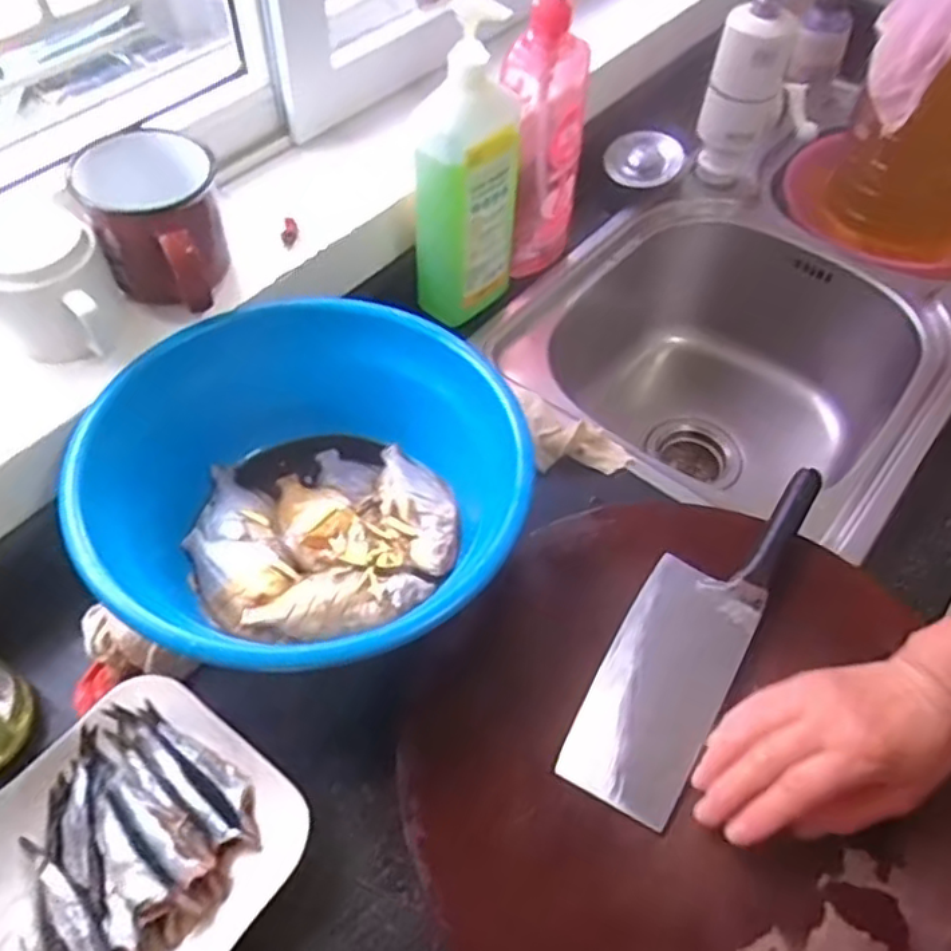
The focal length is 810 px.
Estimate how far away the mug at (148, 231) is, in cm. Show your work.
Opposite edges: (149, 128), (149, 305)
Actual span ~ 12.8 cm
Span in the image = 305 - 128 = 177 px
Distance from the camera = focal length * actual span / span in the image = 810 * 12.8 / 177 = 58.6 cm
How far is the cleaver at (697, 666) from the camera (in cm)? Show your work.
Opposite edges: (800, 468), (634, 821)
Actual span ~ 26.0 cm
Span in the image = sqrt((800 - 634)**2 + (821 - 468)**2) = 390 px
Distance from the camera = focal length * actual span / span in the image = 810 * 26.0 / 390 = 54.0 cm
